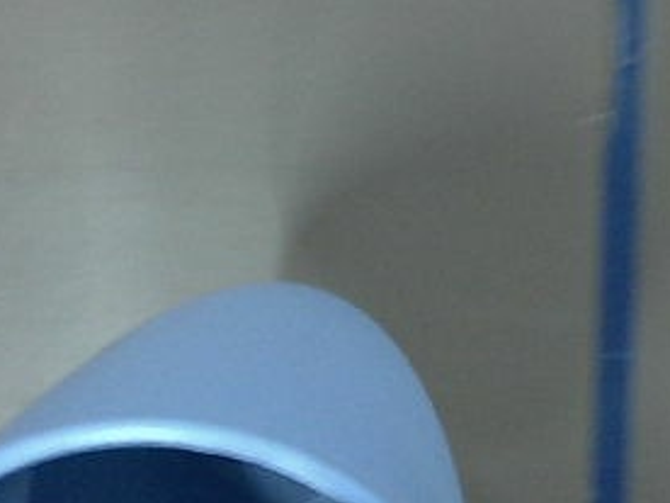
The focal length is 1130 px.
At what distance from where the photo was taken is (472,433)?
0.289 metres

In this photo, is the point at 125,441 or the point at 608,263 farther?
the point at 608,263

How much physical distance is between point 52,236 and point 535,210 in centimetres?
12.4

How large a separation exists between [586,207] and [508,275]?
2.6 centimetres

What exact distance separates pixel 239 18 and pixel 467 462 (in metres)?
0.127

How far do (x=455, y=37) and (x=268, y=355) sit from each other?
0.135m

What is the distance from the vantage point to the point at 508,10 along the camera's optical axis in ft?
0.906

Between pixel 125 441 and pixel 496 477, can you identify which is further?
pixel 496 477

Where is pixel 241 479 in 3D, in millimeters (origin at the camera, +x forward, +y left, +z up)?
(244, 20, -49)

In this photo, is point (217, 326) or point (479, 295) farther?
point (479, 295)

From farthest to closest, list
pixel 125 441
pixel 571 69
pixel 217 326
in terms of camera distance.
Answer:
pixel 571 69
pixel 217 326
pixel 125 441

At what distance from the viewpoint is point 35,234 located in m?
0.293

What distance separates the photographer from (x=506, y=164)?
281 mm

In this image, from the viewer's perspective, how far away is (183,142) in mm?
287

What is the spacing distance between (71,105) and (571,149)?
12.7 centimetres

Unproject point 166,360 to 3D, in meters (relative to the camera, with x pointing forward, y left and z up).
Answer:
(0.166, 0.025, -0.016)

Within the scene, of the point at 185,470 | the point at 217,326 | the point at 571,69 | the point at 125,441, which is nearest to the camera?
the point at 125,441

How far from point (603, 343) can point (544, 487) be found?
0.040 metres

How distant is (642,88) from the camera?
27.6 cm

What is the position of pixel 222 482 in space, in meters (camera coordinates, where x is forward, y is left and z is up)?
(0.241, 0.024, -0.049)

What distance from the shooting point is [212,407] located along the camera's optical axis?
5.38 inches

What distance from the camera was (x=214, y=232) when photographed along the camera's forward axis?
11.39 inches

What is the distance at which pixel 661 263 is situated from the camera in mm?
280
